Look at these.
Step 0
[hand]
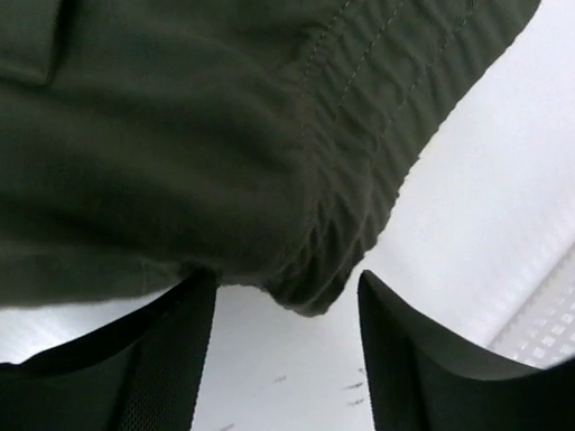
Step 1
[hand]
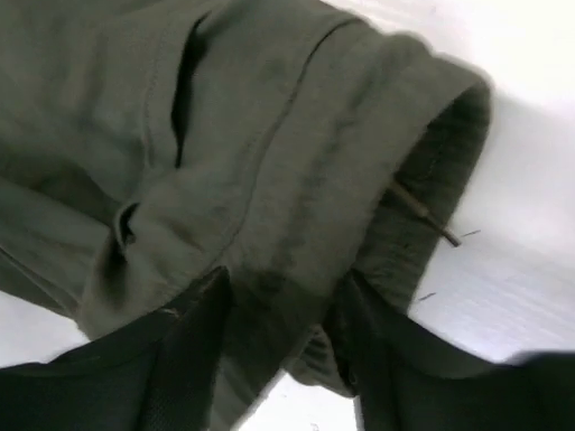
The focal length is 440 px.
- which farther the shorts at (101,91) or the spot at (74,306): the spot at (74,306)
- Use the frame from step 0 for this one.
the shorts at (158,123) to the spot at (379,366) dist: 9.7 centimeters
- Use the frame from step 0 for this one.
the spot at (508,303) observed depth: 31.3 centimeters
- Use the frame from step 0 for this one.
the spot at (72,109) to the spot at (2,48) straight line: 2.4 centimeters
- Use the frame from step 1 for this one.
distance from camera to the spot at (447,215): 18.9 centimeters
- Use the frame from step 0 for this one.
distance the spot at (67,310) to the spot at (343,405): 16.9 centimeters
